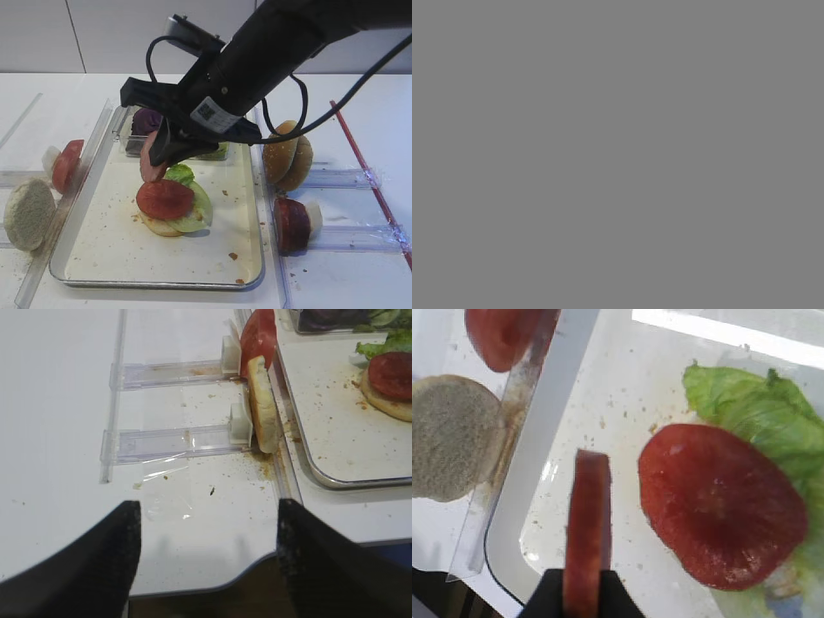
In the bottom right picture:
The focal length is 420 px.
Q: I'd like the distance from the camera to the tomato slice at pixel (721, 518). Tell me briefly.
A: The camera is 186 mm from the tomato slice at pixel (721, 518).
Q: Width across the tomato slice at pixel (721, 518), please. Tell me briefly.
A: Maybe 79 mm.
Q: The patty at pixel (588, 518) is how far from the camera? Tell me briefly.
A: Somewhere near 100 mm.
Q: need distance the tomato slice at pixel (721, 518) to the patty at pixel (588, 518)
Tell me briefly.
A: approx 104 mm
